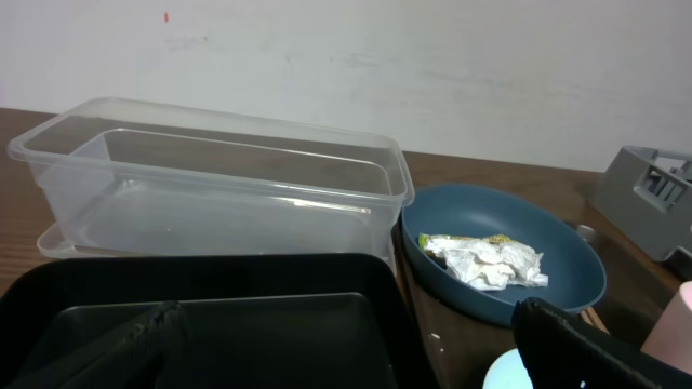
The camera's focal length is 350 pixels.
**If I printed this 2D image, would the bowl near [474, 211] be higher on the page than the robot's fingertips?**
Yes.

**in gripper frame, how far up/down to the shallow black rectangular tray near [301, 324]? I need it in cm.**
The gripper should go 14.9 centimeters down.

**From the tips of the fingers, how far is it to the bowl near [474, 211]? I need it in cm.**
approx 38.0 centimeters

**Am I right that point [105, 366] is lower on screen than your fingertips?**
Yes.

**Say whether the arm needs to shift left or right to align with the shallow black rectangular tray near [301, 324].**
Left, that's it.

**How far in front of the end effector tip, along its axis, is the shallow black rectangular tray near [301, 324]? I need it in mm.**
139 millimeters from the fingertips.

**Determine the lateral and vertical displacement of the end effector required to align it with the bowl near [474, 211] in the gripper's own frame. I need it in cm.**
It's 15.7 centimeters right and 14.0 centimeters down.

